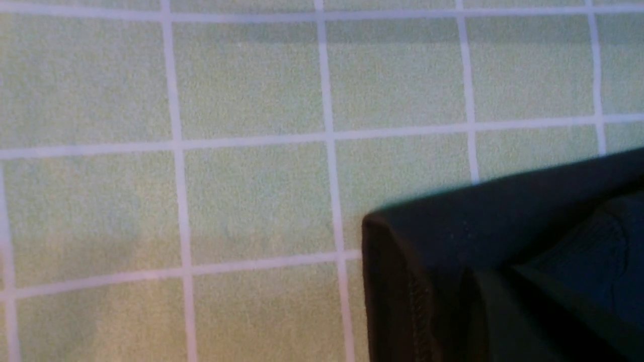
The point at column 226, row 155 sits 14 centimeters from the camera.
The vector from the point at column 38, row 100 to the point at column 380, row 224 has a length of 10 centimeters.
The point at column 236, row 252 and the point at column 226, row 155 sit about 3 centimeters from each other.
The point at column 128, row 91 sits 13 centimeters from the camera.
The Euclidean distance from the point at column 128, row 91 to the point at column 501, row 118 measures 12 centimeters.
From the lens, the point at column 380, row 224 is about 14 centimeters away.
